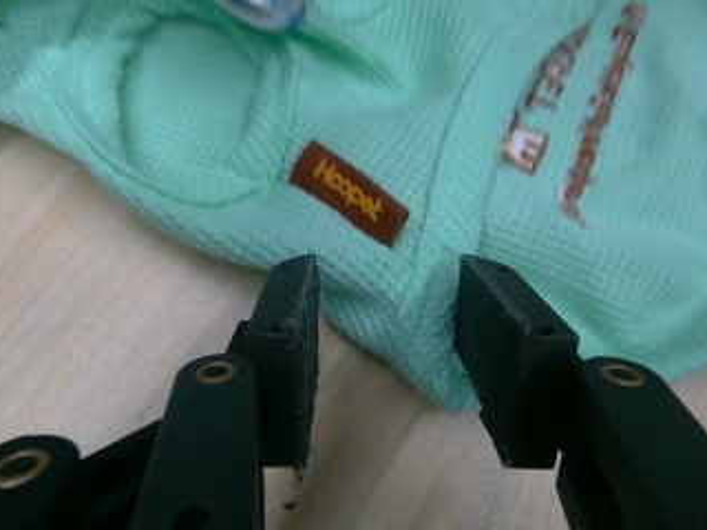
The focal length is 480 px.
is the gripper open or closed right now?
it's open

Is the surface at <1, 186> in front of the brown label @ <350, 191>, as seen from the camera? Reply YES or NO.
NO

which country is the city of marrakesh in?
marrakesh is in morocco.

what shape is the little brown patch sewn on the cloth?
a thin rectangle

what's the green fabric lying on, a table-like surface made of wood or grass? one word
wood

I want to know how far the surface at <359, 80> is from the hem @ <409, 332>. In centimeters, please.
8.0 centimeters

